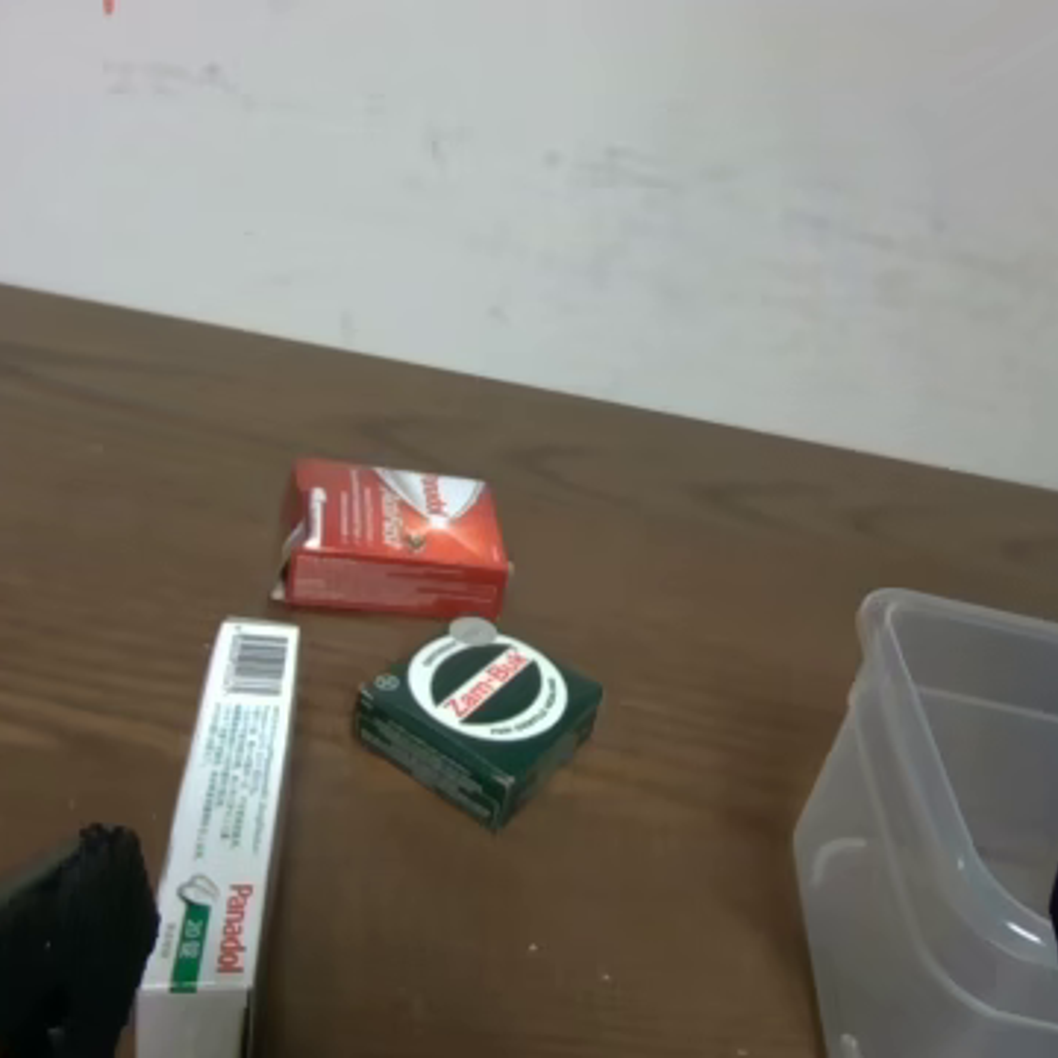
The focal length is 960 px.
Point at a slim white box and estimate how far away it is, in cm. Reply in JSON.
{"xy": [230, 839], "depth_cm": 22.6}
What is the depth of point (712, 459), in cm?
59.1
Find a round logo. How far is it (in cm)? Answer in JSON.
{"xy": [480, 715], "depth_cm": 32.0}
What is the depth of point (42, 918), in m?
0.078
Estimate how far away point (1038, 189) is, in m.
0.568
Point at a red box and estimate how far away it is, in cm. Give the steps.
Location: (392, 542)
Endpoints: (289, 530), (507, 559)
Size in the image = sqrt((507 - 289)^2 + (559 - 530)^2) = 220 px
True size: about 8.7 cm
Distance = focal length * true size / size in the image = 960 * 8.7 / 220 = 38.0 cm
